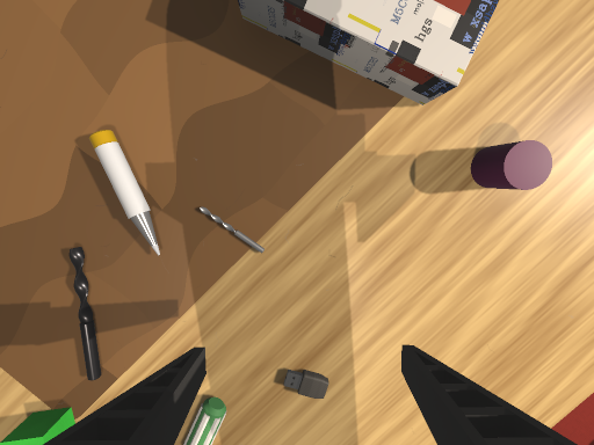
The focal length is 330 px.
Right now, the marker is 16.7 cm from the gripper tips.
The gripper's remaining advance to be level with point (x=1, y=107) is 9.4 cm.
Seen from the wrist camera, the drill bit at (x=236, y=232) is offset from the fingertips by 4.8 cm to the left.
